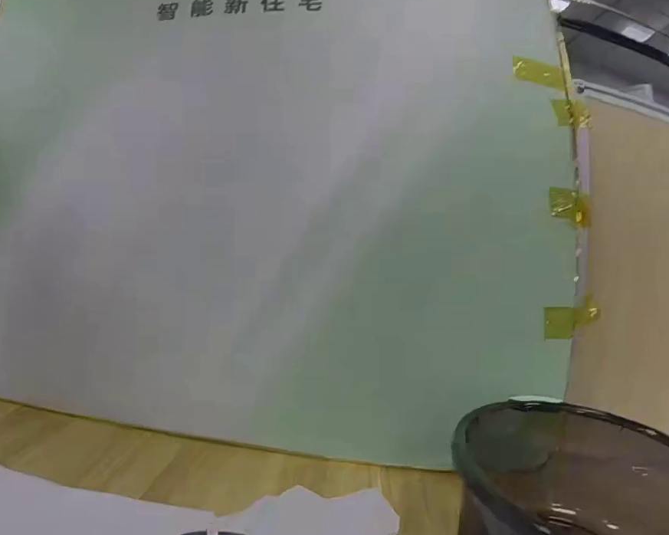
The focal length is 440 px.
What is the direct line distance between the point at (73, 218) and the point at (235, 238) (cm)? Between the point at (73, 218) and the point at (235, 238), the distance is 29.7cm.
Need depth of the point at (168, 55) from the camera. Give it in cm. Looking through the camera, the point at (168, 55) is about 68.9cm away.
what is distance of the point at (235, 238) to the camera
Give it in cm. The camera sees the point at (235, 238) at a depth of 66.3cm.
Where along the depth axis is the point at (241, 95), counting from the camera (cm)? From where the picture was taken, the point at (241, 95) is about 68.4cm away.
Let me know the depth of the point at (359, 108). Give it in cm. Along the camera's viewing axis, the point at (359, 108) is 68.4cm out.
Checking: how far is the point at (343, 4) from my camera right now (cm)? The camera's distance to the point at (343, 4) comes out to 70.2cm.
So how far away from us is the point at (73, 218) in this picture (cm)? Seen from the camera, the point at (73, 218) lies at a depth of 66.4cm.
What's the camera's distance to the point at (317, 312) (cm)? Seen from the camera, the point at (317, 312) lies at a depth of 65.6cm.
